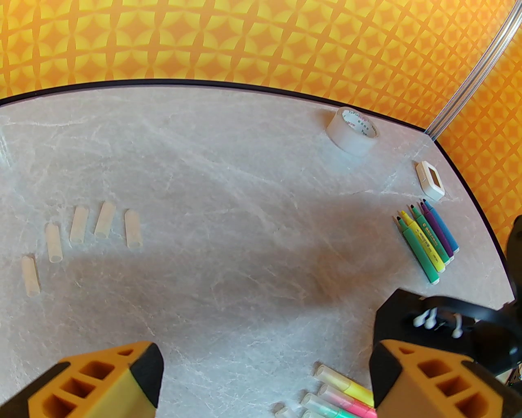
how much distance between gripper fingers and the translucent whitish pen cap at (310, 401)
I need it in centimetres. 17.8 centimeters
Give me the depth of the purple pen at (430, 218). I need it in centimetres. 41.6 centimeters
can u tell if the tape roll is left or right of gripper right
